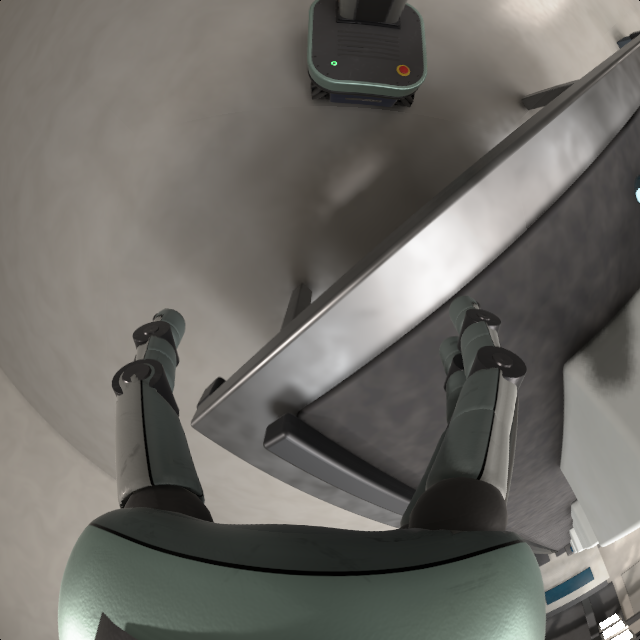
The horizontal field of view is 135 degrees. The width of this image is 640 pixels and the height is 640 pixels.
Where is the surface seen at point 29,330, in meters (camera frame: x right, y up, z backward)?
(-2.594, -0.094, -1.427)

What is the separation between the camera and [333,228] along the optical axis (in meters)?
1.129

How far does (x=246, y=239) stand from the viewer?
115.4 cm

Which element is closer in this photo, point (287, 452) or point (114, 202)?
point (287, 452)

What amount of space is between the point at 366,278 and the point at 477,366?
256mm

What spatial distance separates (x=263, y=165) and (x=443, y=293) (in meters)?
1.005

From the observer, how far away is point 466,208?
10.78 inches

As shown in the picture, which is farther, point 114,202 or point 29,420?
point 29,420

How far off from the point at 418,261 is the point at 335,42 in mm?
917

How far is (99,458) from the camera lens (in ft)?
7.235

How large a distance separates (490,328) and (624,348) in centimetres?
48.9

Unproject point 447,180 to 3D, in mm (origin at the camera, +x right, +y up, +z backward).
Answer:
(566, 619, -1007)

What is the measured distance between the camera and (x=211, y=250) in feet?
3.856

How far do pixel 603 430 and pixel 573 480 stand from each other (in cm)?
40.5

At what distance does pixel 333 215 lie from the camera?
3.620ft

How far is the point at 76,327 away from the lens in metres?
1.389

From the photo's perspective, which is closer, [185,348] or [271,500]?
[185,348]

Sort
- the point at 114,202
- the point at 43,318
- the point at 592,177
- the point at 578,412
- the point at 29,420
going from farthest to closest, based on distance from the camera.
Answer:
the point at 29,420 → the point at 43,318 → the point at 114,202 → the point at 578,412 → the point at 592,177

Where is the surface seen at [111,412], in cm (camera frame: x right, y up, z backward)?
(-178.3, -79.1, -175.5)

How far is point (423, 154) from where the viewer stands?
963 mm

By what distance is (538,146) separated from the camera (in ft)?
0.734

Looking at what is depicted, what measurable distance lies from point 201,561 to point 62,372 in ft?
9.148

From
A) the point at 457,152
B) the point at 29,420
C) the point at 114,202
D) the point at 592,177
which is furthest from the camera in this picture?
the point at 29,420
